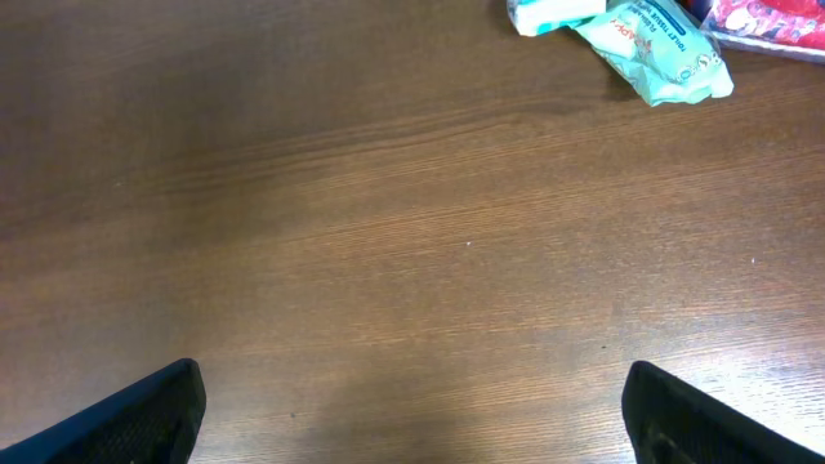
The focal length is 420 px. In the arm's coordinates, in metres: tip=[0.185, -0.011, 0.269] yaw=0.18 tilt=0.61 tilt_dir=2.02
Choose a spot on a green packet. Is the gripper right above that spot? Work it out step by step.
Green packet: pixel (642, 36)
Going straight down, the gripper lands at: (468, 320)
Gap right in the image ≈ 0.146 m
Gap up in the image ≈ 0.232 m
Image right, in the arm's axes = (cos(yaw), sin(yaw)) = (cos(0.18), sin(0.18)) = (0.984, 0.179)
Image up, in the arm's axes = (-sin(yaw), cos(yaw)) = (-0.179, 0.984)
Move = gap right × image right + gap up × image up = 0.146 × (0.984, 0.179) + 0.232 × (-0.179, 0.984) = (0.102, 0.254) m
Target = tip + move = (0.185, -0.011) + (0.102, 0.254) = (0.287, 0.243) m
Distance to move = √(0.102² + 0.254²) = 0.274 m
Lined up (within 0.02 m)? 0.274 ≥ 0.02, so no
